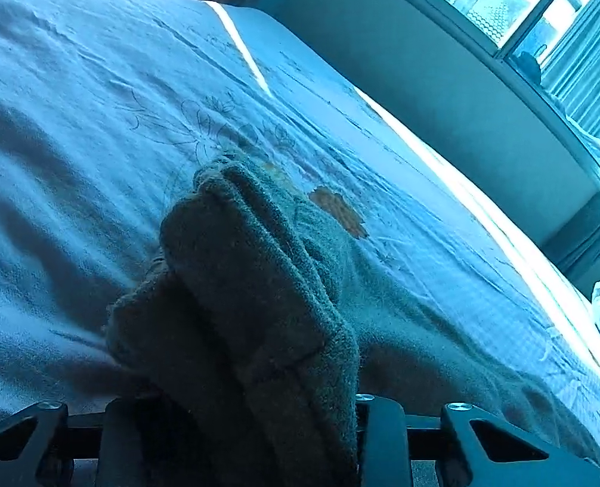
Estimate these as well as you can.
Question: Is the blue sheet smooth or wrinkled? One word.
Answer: Wrinkled

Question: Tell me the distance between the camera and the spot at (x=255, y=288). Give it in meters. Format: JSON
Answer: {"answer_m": 0.090}

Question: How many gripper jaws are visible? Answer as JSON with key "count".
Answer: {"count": 2}

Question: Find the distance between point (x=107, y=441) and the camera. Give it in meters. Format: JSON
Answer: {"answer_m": 0.075}

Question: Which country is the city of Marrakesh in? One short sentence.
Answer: Marrakesh is in Morocco.

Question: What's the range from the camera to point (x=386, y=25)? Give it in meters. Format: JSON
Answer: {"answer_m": 1.548}

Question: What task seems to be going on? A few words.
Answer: Picking up or folding a dark cloth

